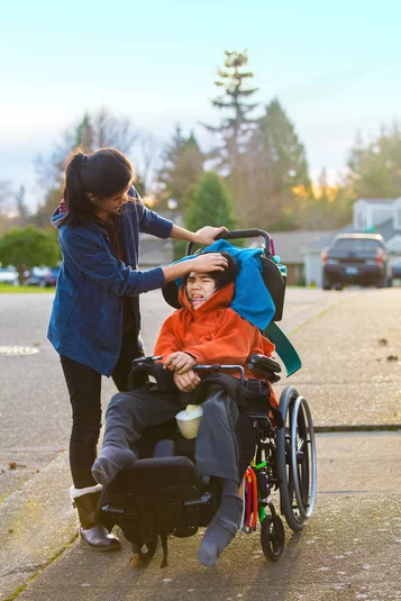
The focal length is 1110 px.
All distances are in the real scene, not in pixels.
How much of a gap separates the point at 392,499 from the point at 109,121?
227 ft

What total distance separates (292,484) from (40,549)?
1.23 metres

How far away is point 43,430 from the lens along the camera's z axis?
8269 millimetres

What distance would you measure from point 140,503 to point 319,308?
13967 millimetres

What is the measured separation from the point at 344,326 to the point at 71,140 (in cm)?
6398

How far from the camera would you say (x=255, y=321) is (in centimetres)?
520

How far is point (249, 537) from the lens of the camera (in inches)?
207

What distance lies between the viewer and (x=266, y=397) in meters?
4.97

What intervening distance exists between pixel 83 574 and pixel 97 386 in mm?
978

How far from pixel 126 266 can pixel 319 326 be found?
958cm

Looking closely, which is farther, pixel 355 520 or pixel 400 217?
pixel 400 217

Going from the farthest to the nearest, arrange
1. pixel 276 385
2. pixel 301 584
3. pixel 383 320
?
pixel 383 320
pixel 276 385
pixel 301 584

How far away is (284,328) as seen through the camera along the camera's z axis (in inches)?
563

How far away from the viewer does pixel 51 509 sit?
5971 millimetres

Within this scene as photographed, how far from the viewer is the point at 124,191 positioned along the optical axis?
16.7 feet

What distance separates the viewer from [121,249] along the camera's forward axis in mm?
5452

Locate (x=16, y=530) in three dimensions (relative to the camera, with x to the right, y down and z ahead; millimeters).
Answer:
(-935, 1169, 5634)

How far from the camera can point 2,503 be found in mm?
6126

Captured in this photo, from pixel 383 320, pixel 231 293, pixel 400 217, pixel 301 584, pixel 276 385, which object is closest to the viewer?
pixel 301 584

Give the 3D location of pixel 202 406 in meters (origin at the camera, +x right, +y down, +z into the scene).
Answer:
(0.01, 0.45, 4.69)

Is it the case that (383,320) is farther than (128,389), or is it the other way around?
(383,320)

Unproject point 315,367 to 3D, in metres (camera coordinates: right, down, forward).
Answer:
(1.10, 0.65, 10.69)

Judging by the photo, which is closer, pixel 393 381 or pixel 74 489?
pixel 74 489
